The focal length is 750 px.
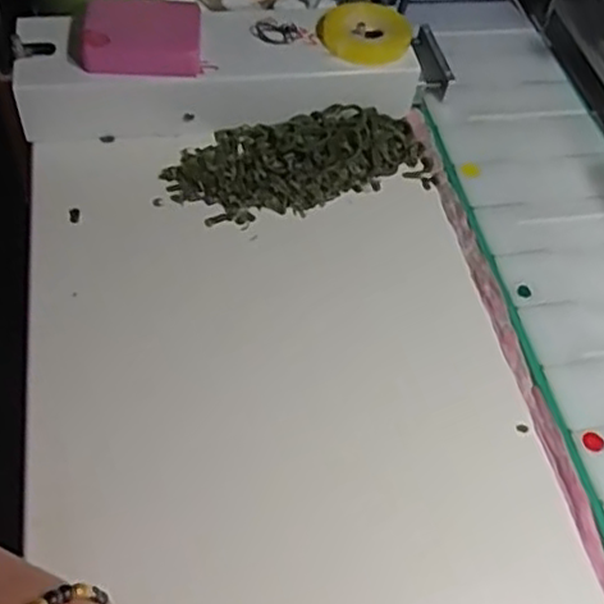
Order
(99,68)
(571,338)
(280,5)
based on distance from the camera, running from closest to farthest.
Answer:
(571,338) → (99,68) → (280,5)

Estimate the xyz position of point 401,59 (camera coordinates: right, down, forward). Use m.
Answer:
(0.064, -0.158, 0.488)

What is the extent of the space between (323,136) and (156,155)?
0.113m

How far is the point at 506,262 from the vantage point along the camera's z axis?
0.445 m

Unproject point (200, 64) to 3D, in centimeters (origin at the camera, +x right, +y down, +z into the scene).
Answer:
(-6.3, -14.7, 46.0)

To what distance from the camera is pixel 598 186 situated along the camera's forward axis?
1.603 feet

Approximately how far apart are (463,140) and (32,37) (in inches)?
11.45

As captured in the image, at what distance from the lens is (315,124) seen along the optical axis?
1.623 ft

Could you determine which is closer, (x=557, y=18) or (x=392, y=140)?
(x=392, y=140)

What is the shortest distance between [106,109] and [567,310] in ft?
0.994

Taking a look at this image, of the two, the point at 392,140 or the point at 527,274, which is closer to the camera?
the point at 527,274

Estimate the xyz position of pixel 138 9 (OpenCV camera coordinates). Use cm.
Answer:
(-10.6, -18.9, 48.2)

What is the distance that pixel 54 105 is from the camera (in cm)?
45.8

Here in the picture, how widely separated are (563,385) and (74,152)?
33.3 centimetres

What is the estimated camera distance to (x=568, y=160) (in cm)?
50.3

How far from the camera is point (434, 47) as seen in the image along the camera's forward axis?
54.1 cm

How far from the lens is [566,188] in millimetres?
485

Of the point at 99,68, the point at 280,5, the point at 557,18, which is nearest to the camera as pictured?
the point at 99,68

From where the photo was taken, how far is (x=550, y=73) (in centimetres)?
55.9

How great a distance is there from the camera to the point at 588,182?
1.607 ft

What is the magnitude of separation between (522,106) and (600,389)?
0.230 meters

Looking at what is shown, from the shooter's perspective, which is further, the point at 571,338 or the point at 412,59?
the point at 412,59

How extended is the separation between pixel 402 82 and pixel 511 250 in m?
0.135
